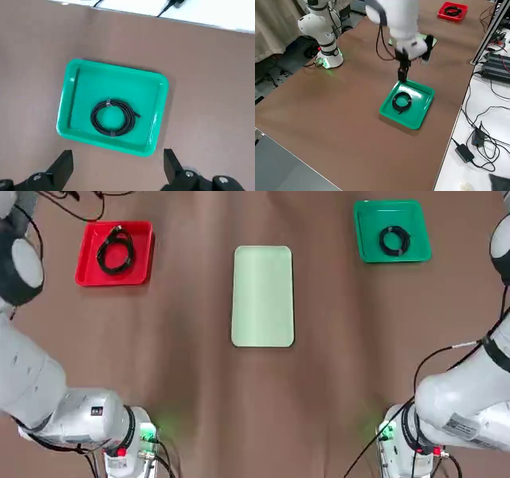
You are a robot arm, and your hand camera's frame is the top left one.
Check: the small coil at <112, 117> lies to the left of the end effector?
Yes
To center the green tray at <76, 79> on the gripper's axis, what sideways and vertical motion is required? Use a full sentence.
Aiming the tool tip at the green tray at <76, 79> without moving forward requires 17.0 centimetres to the left and 6.7 centimetres up.
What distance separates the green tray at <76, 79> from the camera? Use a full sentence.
From where the picture was taken, the green tray at <76, 79> is about 52.8 centimetres away.
